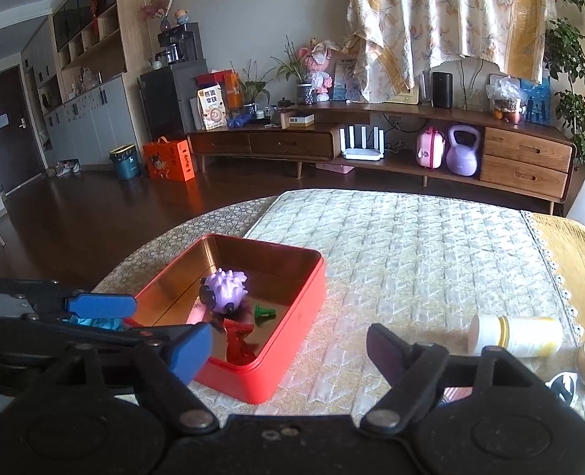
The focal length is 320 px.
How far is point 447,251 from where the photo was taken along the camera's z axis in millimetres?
449

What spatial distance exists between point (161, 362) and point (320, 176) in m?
2.00

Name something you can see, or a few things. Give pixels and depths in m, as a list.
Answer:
- purple spiky toy [225, 289]: 0.358 m
- white bottle [516, 335]: 0.250 m
- red tin box [293, 316]: 0.303 m

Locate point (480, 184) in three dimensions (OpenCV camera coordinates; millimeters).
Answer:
(979, -291, 1432)

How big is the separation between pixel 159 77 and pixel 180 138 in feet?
1.75

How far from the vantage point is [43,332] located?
103 millimetres

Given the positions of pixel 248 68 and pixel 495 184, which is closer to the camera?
pixel 495 184

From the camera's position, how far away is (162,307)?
1.252 feet

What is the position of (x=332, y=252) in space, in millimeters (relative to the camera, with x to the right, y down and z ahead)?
(61, 22, 481)

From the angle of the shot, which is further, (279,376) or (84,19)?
(84,19)

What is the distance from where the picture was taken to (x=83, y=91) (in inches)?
110.06

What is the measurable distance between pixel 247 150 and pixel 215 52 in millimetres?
932

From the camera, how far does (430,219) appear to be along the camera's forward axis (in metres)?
0.53

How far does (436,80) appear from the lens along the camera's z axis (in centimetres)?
150.0

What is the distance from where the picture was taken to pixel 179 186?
87.21 inches

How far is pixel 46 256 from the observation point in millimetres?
1672

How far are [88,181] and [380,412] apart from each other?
3752 millimetres

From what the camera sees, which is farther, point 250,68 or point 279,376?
point 250,68
